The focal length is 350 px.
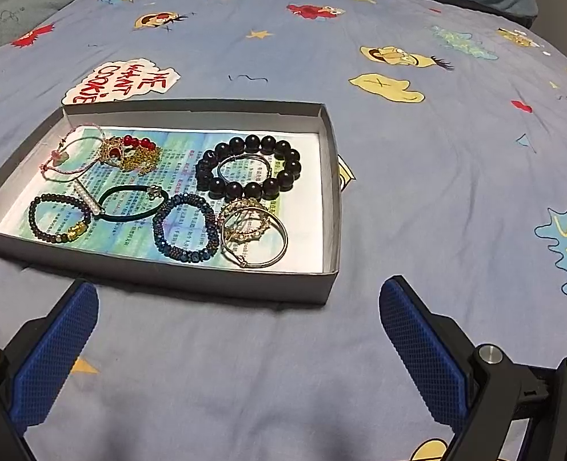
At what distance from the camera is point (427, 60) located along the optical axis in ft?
1.66

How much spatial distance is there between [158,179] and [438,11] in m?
0.91

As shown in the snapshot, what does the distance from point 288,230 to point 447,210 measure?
5.47 inches

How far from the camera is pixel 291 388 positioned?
0.591 ft

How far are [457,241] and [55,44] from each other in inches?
29.17

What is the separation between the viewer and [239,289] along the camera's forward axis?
0.21 m

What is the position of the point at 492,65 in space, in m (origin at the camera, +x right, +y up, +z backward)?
(0.406, 0.286, -0.522)

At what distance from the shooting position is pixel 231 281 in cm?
20.2

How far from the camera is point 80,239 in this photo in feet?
0.79

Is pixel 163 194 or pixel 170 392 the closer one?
pixel 170 392

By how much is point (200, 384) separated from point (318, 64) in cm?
43.6

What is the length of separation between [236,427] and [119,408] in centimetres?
6.9

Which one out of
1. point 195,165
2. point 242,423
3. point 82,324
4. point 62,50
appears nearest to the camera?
point 82,324

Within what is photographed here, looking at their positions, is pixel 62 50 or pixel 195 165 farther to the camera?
pixel 62 50

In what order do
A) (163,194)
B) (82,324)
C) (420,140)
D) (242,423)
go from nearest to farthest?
(82,324), (242,423), (163,194), (420,140)

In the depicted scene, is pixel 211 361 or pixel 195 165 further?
pixel 195 165

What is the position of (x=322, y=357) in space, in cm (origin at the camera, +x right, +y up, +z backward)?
(2.3, -7.3, -19.2)

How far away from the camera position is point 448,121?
1.227ft

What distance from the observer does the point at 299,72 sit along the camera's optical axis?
43.9 cm

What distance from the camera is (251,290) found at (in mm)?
210

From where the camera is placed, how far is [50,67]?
0.45 meters

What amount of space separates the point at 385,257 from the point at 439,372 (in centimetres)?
17.6

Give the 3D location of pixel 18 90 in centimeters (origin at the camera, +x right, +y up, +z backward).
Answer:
(-40.9, 20.9, -39.9)
